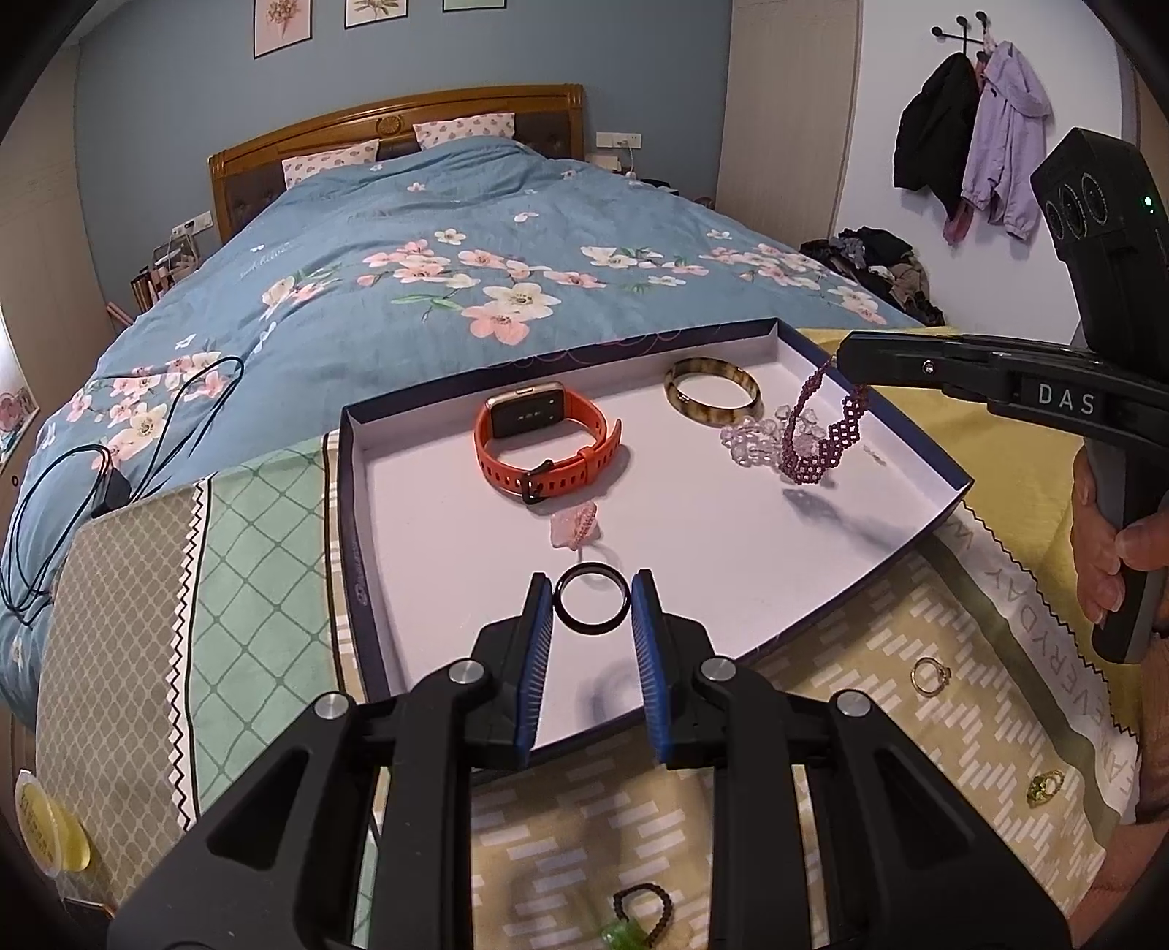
Measured across, the orange watch near (x=538, y=407) comes to 3 inches.
The straight-line distance between the tray near (x=744, y=552) and the orange watch near (x=538, y=407) is 5 inches.
Of the orange watch near (x=538, y=407) and the tray near (x=744, y=552), the shallower in depth is the tray.
